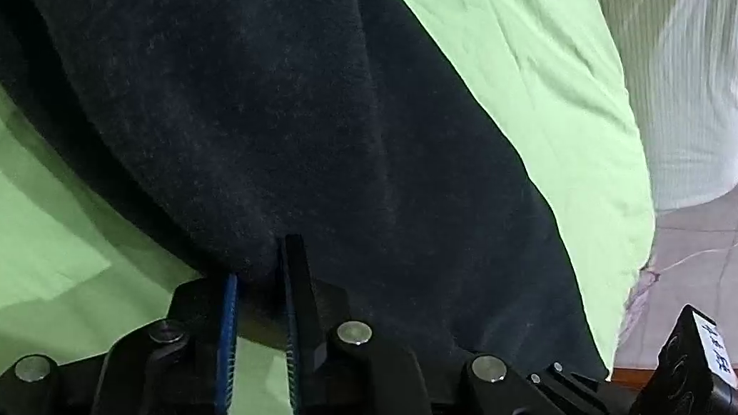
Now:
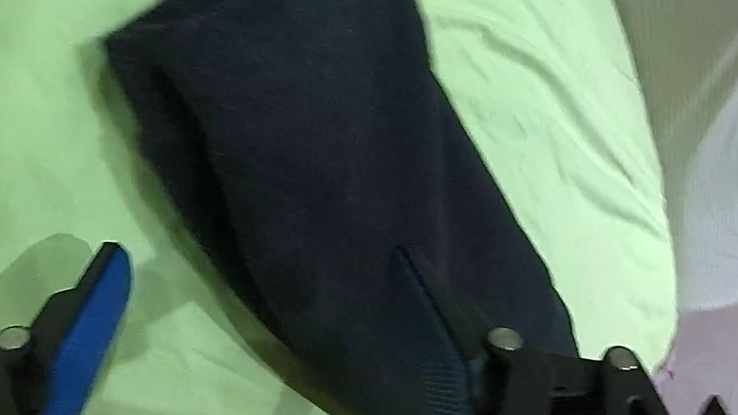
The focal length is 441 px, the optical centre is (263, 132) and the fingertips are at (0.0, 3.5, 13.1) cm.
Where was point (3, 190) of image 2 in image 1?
out of view
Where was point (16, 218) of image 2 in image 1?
out of view
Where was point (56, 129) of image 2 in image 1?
out of view
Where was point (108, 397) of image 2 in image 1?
out of view
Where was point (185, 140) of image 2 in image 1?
out of view
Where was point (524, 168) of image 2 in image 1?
[470, 46]
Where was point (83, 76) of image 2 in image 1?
out of view
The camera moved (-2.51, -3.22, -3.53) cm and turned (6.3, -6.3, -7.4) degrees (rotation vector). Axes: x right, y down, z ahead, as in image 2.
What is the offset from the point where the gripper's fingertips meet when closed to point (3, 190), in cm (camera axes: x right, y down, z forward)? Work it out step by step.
In image 1: out of view, so can't triangulate
Estimated depth ≈ 11.7 cm
Right of the camera ≈ -8.0 cm
Down from the camera ≈ 1.8 cm
Offset = (right, down, depth) - fingertips = (-8.0, 1.8, 11.7) - (0.0, 3.5, 13.1) = (-8.0, -1.7, -1.4) cm
Would the fingertips close on that exact spot? no
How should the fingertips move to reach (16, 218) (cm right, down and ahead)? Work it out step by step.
In image 1: out of view, so can't triangulate
Estimated depth ≈ 11.8 cm
Right of the camera ≈ -7.6 cm
Down from the camera ≈ 2.6 cm
Offset = (right, down, depth) - fingertips = (-7.6, 2.6, 11.8) - (0.0, 3.5, 13.1) = (-7.6, -0.9, -1.3) cm
Would the fingertips close on that exact spot? no
